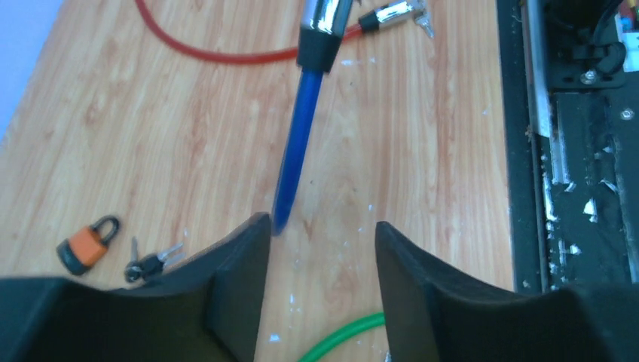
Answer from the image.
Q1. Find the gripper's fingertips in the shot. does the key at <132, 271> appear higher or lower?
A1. lower

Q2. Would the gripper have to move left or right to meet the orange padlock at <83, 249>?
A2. left

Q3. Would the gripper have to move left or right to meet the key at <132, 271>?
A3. left

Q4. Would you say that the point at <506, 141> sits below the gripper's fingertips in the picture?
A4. no

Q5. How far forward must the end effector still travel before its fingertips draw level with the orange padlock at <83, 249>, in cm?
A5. 9.9

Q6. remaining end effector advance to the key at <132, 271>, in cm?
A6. 7.4

